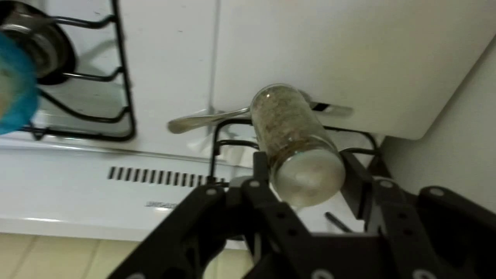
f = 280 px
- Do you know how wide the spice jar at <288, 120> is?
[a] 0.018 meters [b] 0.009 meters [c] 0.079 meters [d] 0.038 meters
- [d]
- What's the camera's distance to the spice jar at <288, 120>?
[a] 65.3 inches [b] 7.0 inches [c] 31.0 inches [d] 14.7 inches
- [b]
